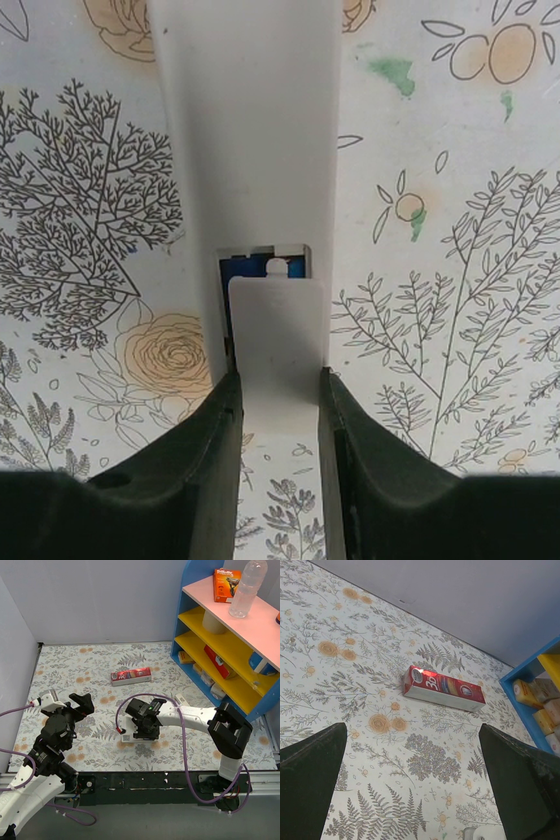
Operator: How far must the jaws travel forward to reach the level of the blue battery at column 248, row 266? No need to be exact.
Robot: 8 mm
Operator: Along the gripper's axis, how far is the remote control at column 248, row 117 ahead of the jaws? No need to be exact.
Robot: 15 mm
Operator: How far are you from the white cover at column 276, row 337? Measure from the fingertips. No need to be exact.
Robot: 18 mm
